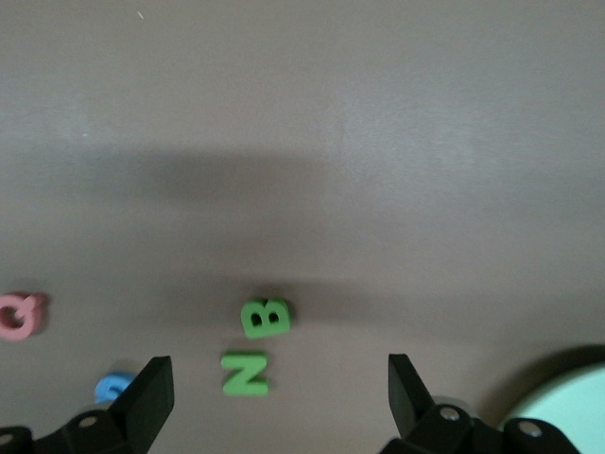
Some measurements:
In gripper coordinates, the offset from the fingertips to the mint plate @ (561, 409) is 193 millimetres to the right, 77 millimetres down and 81 millimetres forward.
